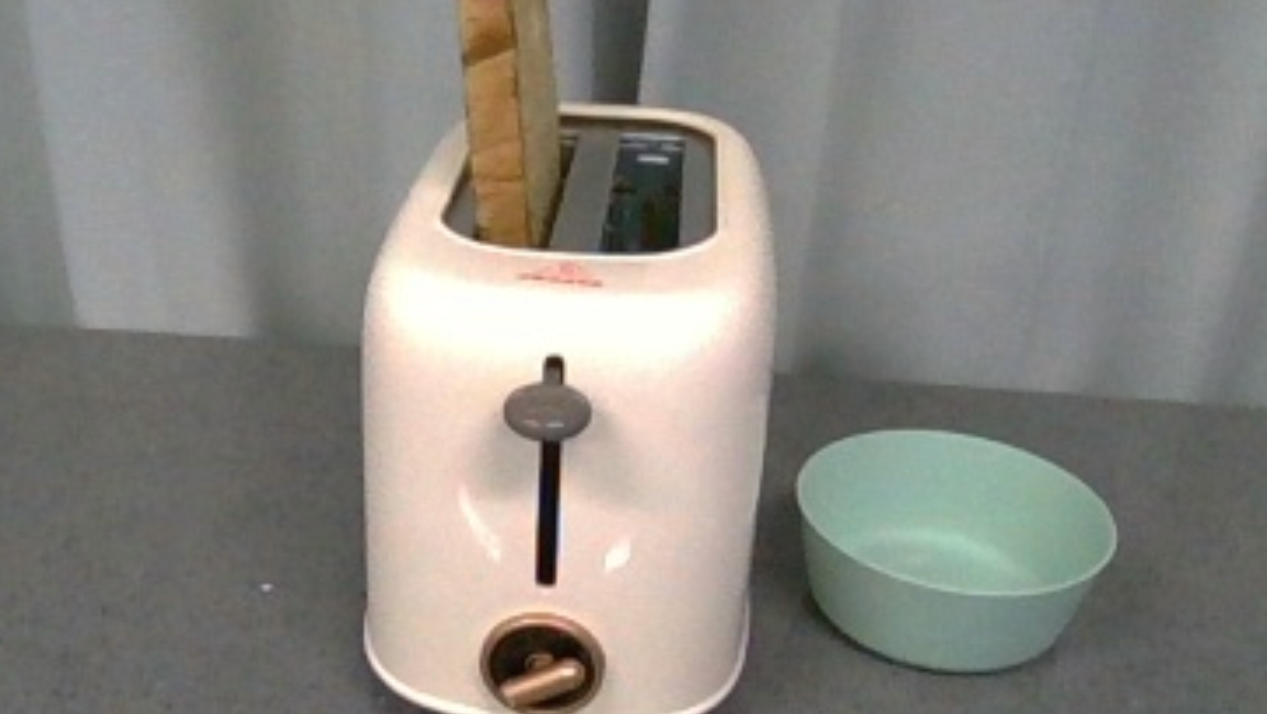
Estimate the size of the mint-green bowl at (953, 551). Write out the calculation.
True size ≈ 11.3 cm
Opposite edges: (806, 551), (1111, 551)
Apparent size = 1111 - 806 = 305 px
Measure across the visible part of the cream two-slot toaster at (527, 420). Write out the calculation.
True size ≈ 12.0 cm
Opposite edges: (365, 420), (764, 420)
Apparent size = 764 - 365 = 399 px
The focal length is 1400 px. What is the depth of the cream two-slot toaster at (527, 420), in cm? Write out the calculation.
Depth = focal length × true size / apparent size = 1400 × 12.0 / 399 = 42.1 cm
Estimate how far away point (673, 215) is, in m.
0.49
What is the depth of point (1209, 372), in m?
0.73
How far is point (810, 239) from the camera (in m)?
0.71
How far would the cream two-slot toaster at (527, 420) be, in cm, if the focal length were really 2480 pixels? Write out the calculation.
Depth = focal length × true size / apparent size = 2480 × 12.0 / 399 = 74.6 cm
